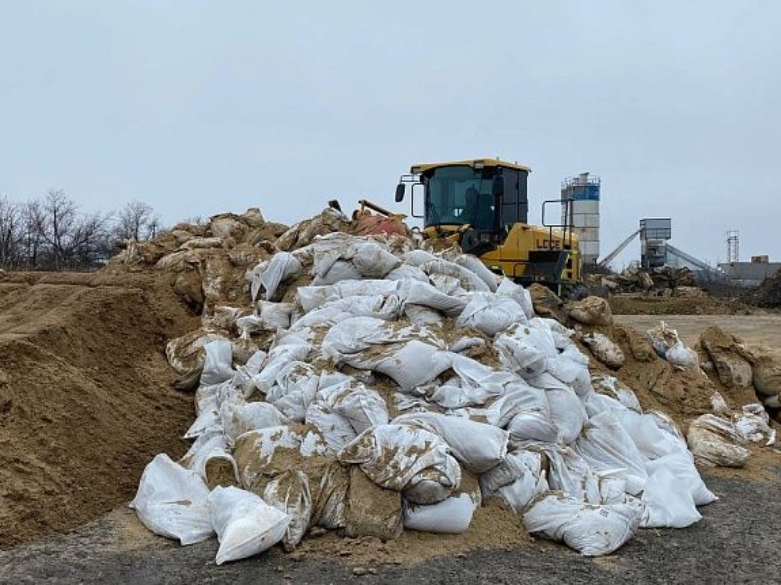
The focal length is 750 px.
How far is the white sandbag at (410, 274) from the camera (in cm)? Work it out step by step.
Edge pixels: (384, 278), (429, 282)
True size ≈ 35.3 cm
Apparent size = √((429 − 384)² + (282 − 278)²) = 45 px
Depth = focal length × true size ÷ apparent size = 750 × 35.3 ÷ 45 = 588.3 cm
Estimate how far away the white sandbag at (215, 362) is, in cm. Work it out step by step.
Edge pixels: (217, 338), (217, 384)
True size ≈ 32.7 cm
Apparent size = 384 − 338 = 46 px
Depth = focal length × true size ÷ apparent size = 750 × 32.7 ÷ 46 = 533.2 cm
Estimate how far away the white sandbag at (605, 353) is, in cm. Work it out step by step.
Edge pixels: (584, 332), (620, 367)
True size ≈ 40.9 cm
Apparent size = √((620 − 584)² + (367 − 332)²) = 50 px
Depth = focal length × true size ÷ apparent size = 750 × 40.9 ÷ 50 = 613.5 cm
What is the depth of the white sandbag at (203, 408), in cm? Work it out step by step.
Edge pixels: (200, 387), (200, 436)
True size ≈ 32.7 cm
Apparent size = 436 − 387 = 49 px
Depth = focal length × true size ÷ apparent size = 750 × 32.7 ÷ 49 = 500.5 cm
